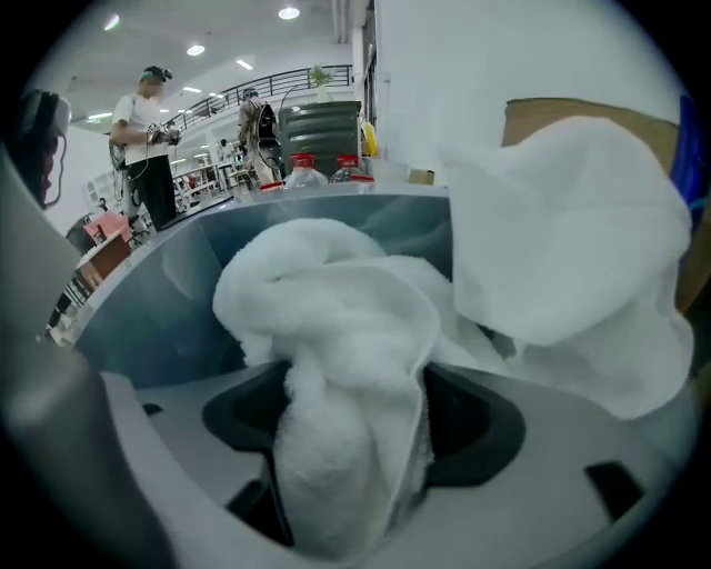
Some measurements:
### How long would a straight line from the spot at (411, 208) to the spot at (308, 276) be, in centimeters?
It comes to 8.6 cm.

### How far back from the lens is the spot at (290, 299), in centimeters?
About 8.0 cm from the camera.

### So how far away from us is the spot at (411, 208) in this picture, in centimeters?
Around 11.1 cm.

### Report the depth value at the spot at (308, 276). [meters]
The depth is 0.087 m.

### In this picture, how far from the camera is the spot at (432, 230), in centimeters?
Somewhere near 11.7 cm.

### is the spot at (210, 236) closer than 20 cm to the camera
yes

